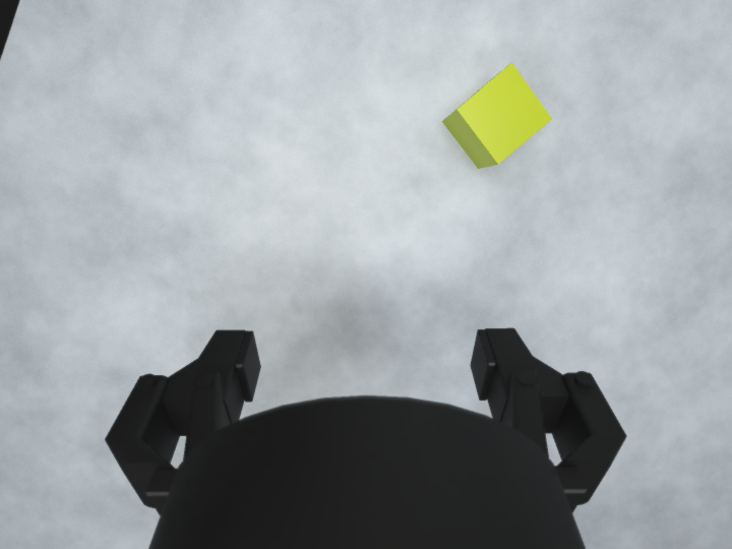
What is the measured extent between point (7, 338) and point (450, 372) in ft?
1.209

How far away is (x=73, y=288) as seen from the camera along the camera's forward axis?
13.63 inches

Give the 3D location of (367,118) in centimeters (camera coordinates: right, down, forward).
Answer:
(0.1, -12.1, 33.3)

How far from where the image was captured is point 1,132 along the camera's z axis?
0.323 m

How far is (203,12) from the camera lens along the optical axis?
0.315m

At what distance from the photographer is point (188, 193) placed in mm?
337

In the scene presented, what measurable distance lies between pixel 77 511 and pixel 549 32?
22.10 inches

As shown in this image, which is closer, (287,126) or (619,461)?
(287,126)

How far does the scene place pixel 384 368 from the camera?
14.56 inches

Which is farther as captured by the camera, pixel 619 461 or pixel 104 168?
pixel 619 461

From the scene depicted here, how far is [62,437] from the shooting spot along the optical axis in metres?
0.368

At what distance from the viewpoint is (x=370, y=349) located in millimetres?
366

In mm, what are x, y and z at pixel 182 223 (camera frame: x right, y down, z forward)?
(-145, -41, 341)

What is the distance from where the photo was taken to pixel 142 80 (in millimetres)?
321

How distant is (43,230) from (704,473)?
0.614 meters

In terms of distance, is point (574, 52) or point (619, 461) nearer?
point (574, 52)

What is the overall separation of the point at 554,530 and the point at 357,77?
0.325 metres
